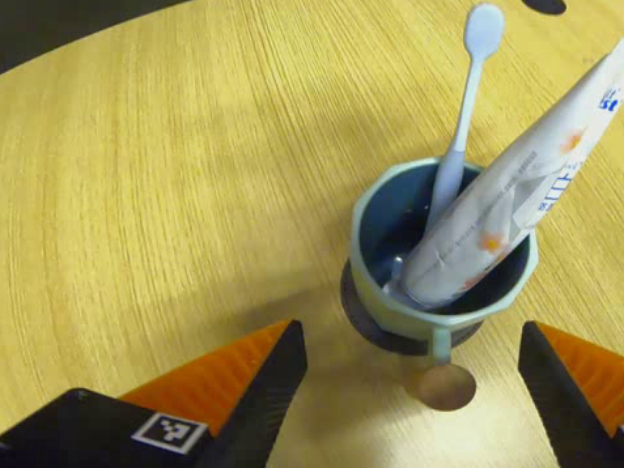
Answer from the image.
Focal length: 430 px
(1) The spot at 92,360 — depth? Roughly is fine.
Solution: 263mm
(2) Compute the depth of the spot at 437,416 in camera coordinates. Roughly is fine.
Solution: 236mm
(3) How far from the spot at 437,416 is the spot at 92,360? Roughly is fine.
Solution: 236mm
